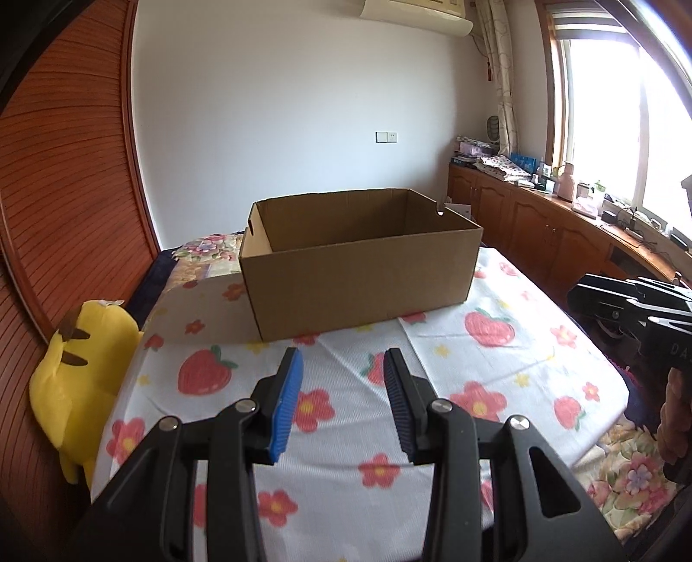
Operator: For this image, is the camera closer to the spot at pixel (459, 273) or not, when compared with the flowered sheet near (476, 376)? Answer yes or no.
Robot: No.
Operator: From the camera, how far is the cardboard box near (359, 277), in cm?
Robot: 30.3 centimetres.
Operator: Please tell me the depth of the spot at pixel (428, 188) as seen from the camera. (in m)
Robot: 2.112 metres.
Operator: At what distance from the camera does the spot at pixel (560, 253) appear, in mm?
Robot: 1099 millimetres.
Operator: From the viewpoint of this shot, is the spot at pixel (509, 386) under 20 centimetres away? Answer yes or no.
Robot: No.
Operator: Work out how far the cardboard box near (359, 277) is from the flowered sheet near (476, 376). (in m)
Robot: 0.180 metres.
